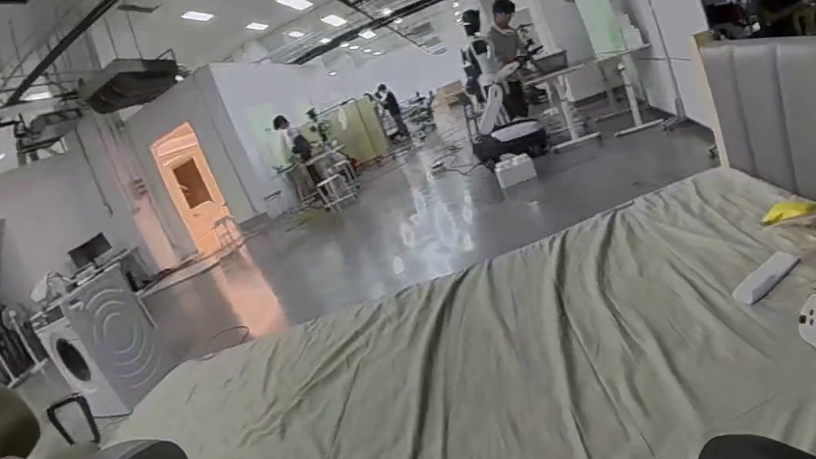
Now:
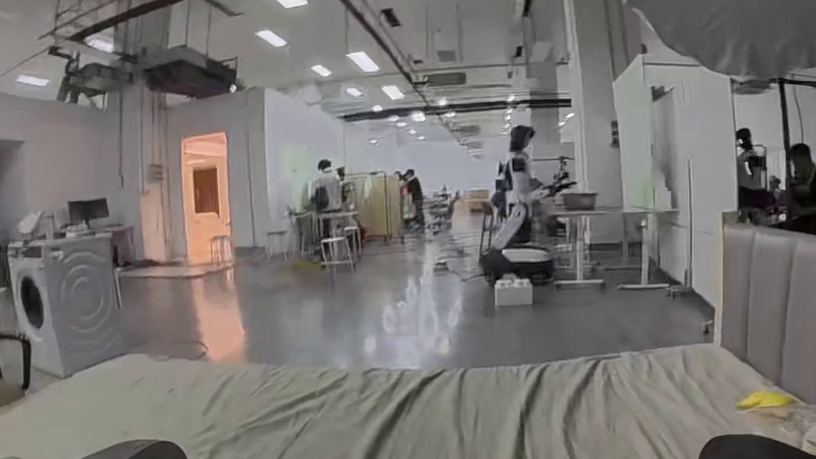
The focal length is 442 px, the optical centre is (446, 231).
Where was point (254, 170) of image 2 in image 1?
[229, 145]
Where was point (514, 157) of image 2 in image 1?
[474, 40]
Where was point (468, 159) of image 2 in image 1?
[430, 57]
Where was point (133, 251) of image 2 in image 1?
[146, 268]
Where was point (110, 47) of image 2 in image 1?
[47, 93]
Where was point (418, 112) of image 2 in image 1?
[366, 30]
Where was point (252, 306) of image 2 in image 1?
[276, 271]
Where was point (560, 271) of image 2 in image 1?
[554, 136]
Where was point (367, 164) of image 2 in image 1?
[334, 98]
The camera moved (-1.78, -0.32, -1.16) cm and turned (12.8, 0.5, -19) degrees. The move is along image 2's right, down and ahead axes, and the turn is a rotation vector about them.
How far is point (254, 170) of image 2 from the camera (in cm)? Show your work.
Match in image 1: (229, 145)
Lens distortion: too large to triangulate
Depth by eye ~ 709.1 cm
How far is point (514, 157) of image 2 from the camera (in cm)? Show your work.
Match in image 1: (474, 40)
Lens distortion: too large to triangulate
Depth by eye ~ 421.4 cm
